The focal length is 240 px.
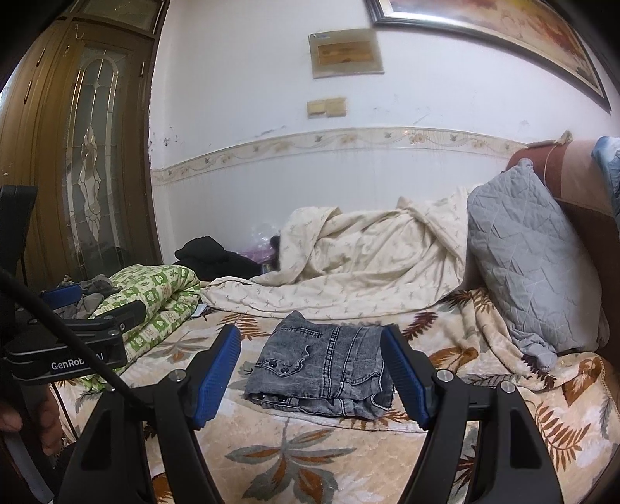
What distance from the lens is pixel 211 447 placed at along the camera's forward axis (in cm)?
24.9

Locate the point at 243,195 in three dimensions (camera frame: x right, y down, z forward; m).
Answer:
(-0.328, -0.349, 1.114)

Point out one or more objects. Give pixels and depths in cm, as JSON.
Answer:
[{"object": "grey pants", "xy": [324, 370], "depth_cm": 36.6}, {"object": "cream duvet", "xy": [360, 264], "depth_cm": 73.1}, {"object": "leaf-print blanket", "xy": [295, 458], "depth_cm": 24.5}]

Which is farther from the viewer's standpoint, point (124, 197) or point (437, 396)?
point (124, 197)

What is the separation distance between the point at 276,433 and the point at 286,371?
0.112m

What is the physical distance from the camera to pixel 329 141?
0.941 metres

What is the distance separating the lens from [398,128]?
0.848 metres

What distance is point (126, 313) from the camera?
0.432 feet

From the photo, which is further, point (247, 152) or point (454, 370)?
point (247, 152)

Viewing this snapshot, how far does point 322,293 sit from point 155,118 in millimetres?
1436

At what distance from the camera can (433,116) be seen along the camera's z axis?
2.583 feet

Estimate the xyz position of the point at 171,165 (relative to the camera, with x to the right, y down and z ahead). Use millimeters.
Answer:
(-834, -606, 1167)

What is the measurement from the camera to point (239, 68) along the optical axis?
89.9 centimetres

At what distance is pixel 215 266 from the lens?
843mm

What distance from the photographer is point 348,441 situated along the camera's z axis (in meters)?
0.267

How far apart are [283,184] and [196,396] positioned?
1.069 m

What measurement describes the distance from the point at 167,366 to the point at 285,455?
327 millimetres

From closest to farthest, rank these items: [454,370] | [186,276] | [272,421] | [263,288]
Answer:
1. [272,421]
2. [454,370]
3. [186,276]
4. [263,288]
